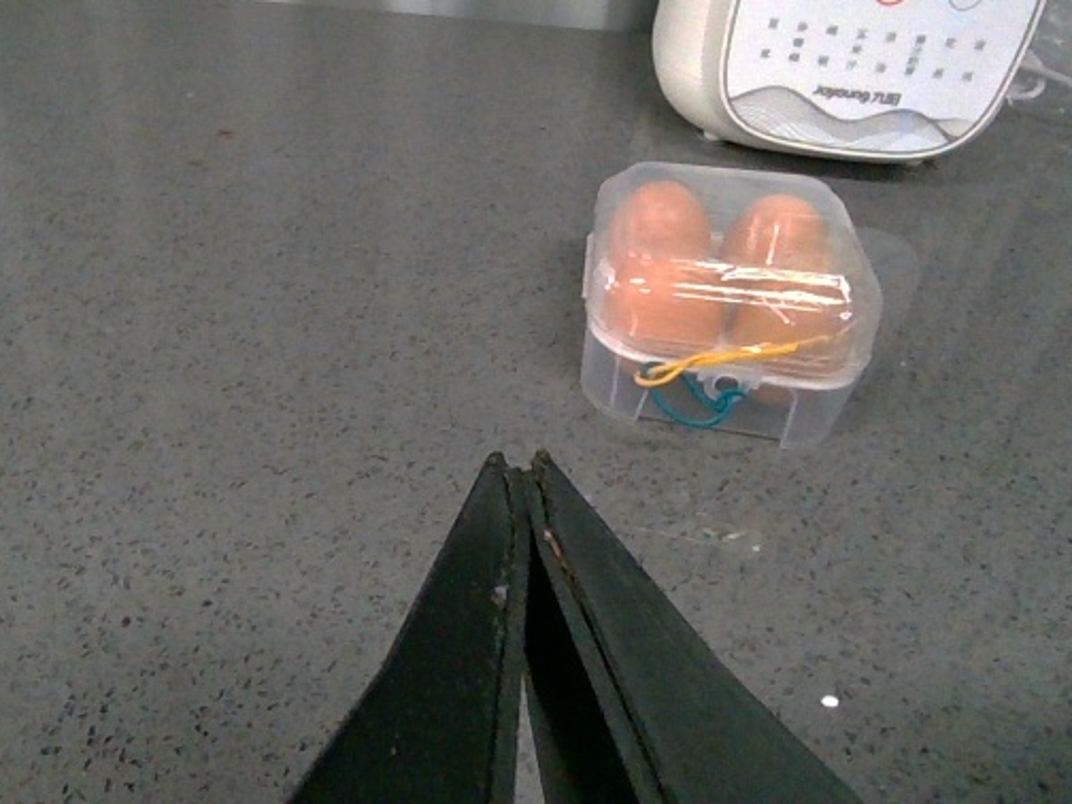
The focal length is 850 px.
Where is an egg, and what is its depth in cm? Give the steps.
Pixel: (658, 220)
Edges: (611, 220), (707, 220)
Span in the image = 707 - 611 = 96 px
True span ≈ 3.8 cm
Distance from the camera = focal length × true span / span in the image = 850 × 3.8 / 96 = 33.6 cm
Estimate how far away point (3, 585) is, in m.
0.246
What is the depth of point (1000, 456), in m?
0.312
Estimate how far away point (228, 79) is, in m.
0.596
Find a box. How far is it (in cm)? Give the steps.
Pixel: (734, 303)
Edges: (582, 287), (878, 320)
Span in the image = √((878 - 582)² + (320 - 287)²) = 298 px
True span ≈ 10.0 cm
Distance from the camera = focal length × true span / span in the image = 850 × 10.0 / 298 = 28.5 cm
